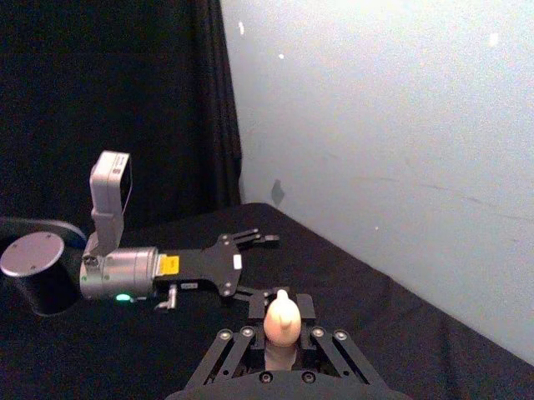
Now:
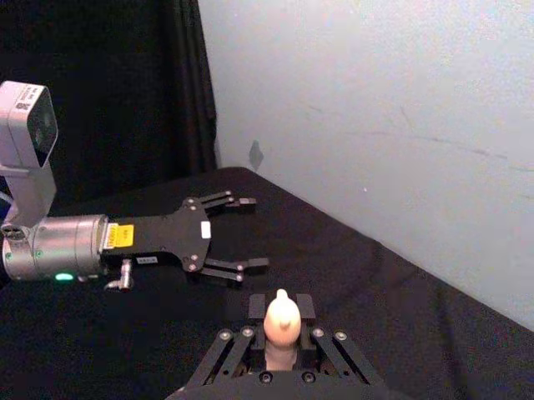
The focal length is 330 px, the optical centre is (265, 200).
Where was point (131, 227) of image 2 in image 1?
[177, 258]
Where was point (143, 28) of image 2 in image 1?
[182, 81]
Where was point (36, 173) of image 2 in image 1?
[118, 217]
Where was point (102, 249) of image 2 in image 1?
[154, 276]
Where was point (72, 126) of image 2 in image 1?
hidden
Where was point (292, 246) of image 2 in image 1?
[310, 278]
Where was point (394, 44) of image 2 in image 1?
[398, 106]
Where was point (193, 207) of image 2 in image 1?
[226, 243]
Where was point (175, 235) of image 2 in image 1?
[213, 266]
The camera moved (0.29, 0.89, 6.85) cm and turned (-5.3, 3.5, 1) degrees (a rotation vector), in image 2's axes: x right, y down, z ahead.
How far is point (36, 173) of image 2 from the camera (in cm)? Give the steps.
In image 1: (118, 217)
Lens distortion: small
Corrected for the turn = (118, 217) rotated by (5.3, -3.5, -1) degrees = (93, 189)
Parallax in x = 93 − 36 = 57 px
Pixels from centre = 93 − 265 = -172 px
Depth = (focal length × move right − pixels from centre × move ahead) / parallax = (330 × 0.29 − (-172) × 6.85) / 57 = (95.7 − (-1178.2)) / 57 = 1273.9 / 57 = 22.3 cm
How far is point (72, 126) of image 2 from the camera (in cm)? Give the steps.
In image 1: hidden, so can't triangulate
Depth by eye ≈ 76.9 cm
